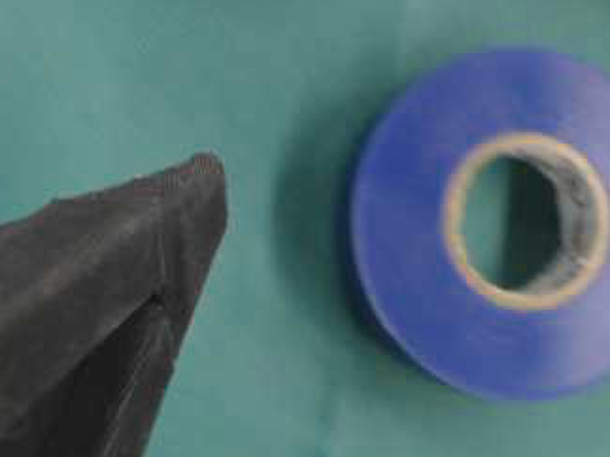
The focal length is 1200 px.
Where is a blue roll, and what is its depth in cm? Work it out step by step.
Location: (542, 340)
Opposite edges: (485, 397), (528, 50)
Apparent span = √((528 − 485)² + (397 − 50)²) = 350 px
Physical span ≈ 7.2 cm
Depth = focal length × physical span ÷ apparent span = 1200 × 7.2 ÷ 350 = 24.7 cm
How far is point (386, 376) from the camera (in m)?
0.254
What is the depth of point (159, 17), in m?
0.252
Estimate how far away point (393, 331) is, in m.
0.237
